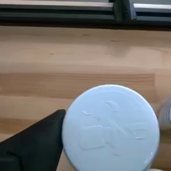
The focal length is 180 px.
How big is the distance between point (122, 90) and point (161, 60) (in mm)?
148

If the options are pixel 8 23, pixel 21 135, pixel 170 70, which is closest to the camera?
pixel 21 135

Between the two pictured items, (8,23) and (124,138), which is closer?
(124,138)

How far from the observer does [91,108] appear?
0.297 ft

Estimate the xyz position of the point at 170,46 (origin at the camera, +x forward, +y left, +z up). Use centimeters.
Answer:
(22.0, -10.5, 4.8)

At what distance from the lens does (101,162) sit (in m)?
0.082

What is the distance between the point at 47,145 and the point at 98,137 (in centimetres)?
2.2

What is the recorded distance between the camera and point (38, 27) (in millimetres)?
254

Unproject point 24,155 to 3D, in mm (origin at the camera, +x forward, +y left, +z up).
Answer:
(63, 20, -23)

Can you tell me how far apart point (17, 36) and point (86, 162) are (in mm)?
216

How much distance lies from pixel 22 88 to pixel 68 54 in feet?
0.223

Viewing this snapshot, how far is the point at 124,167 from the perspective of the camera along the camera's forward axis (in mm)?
80

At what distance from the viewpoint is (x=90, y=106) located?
0.298 ft

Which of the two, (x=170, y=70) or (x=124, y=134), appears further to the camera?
(x=170, y=70)

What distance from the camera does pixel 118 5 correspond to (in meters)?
0.220

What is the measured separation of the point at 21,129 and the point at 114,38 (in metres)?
0.153

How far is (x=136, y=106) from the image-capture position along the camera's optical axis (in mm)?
88

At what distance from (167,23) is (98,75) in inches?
4.24

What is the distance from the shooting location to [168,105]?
154mm

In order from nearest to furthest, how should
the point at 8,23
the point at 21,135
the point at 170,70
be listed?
the point at 21,135
the point at 170,70
the point at 8,23

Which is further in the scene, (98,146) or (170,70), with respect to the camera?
(170,70)

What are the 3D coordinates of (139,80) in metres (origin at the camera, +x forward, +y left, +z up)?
(0.212, -0.064, 0.006)

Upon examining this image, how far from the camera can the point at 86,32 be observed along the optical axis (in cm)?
24.1
